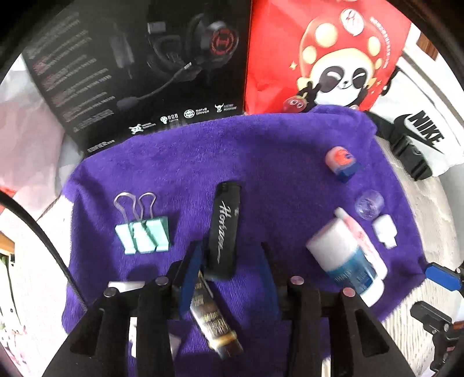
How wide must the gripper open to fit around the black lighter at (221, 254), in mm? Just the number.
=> 20
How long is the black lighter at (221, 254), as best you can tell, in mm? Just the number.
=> 77
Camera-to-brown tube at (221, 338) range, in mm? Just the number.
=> 100
